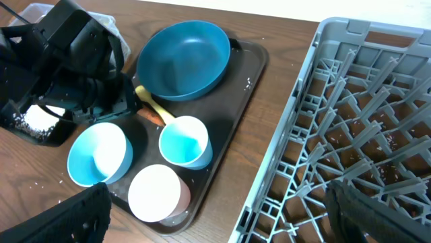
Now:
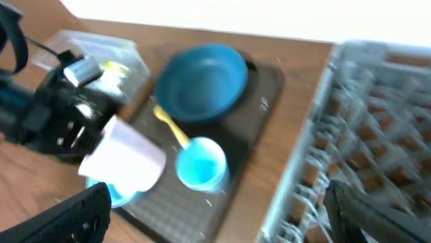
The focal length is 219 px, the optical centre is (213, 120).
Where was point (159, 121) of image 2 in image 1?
[140, 100]
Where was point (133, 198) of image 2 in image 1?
[113, 177]
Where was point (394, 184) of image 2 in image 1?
[370, 159]
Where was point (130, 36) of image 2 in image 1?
[109, 11]
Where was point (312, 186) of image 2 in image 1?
[294, 164]
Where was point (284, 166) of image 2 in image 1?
[267, 144]
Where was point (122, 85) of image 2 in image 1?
hidden
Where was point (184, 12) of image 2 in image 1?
out of view
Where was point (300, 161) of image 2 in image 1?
[283, 139]
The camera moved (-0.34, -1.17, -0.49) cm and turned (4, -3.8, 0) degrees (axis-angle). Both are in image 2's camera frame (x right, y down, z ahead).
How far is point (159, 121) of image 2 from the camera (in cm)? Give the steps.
Match in image 1: (140, 100)
Lens distortion: small
With the camera's turn undone = (140, 100) rotated by (-4, 3.8, 0) degrees = (156, 116)
Disparity in y = 116 − 121 = -5 px, too small to triangulate
Depth ≈ 49.9 cm
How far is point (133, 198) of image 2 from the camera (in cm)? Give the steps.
Match in image 1: (113, 177)
Lens distortion: small
With the camera's turn undone = (113, 177) rotated by (-4, 3.8, 0) degrees = (128, 192)
Disparity in y = 192 − 198 = -6 px, too small to triangulate
Depth ≈ 42.3 cm
